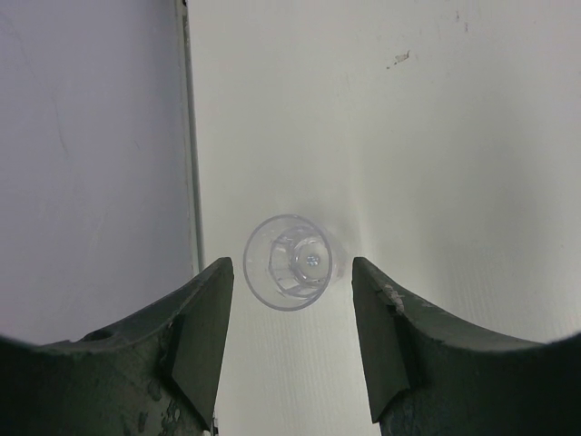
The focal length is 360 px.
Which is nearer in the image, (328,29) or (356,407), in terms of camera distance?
(356,407)

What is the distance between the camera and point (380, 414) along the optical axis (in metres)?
0.099

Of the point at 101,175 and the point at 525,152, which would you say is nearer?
the point at 525,152

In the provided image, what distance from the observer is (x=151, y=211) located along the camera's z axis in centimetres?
44.8

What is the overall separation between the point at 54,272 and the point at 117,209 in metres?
0.100

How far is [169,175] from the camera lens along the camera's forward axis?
0.488 m

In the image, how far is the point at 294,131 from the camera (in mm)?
417

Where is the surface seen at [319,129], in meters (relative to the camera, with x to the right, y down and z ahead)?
(0.026, -0.101, 0.406)

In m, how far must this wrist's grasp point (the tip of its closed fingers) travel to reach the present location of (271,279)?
0.208

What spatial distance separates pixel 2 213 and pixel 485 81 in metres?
0.452

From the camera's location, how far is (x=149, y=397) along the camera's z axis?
2.52 inches

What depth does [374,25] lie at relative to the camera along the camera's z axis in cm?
39.4

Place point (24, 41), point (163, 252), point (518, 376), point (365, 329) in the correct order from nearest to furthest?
1. point (518, 376)
2. point (365, 329)
3. point (24, 41)
4. point (163, 252)

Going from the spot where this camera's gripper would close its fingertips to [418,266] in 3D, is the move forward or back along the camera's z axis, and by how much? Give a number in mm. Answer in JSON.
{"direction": "forward", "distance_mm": 203}

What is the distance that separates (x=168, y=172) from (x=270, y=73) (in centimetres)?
19.3

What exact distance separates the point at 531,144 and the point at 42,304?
0.466m

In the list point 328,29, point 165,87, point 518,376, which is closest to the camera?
point 518,376

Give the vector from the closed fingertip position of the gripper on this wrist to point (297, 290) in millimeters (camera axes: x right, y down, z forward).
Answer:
(4, 58, 226)

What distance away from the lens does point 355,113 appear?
392 millimetres

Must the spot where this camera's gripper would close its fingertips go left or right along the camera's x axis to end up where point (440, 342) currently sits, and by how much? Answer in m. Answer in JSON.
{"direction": "right", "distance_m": 0.029}

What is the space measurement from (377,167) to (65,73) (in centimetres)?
33.9

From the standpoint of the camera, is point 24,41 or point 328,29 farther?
point 328,29

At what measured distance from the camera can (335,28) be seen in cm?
41.1

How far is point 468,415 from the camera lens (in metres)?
0.056

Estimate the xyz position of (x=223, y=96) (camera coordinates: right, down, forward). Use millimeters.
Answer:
(-94, -156, 458)

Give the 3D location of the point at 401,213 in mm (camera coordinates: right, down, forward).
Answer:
(109, -4, 364)

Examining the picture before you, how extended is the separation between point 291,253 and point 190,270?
0.178 m
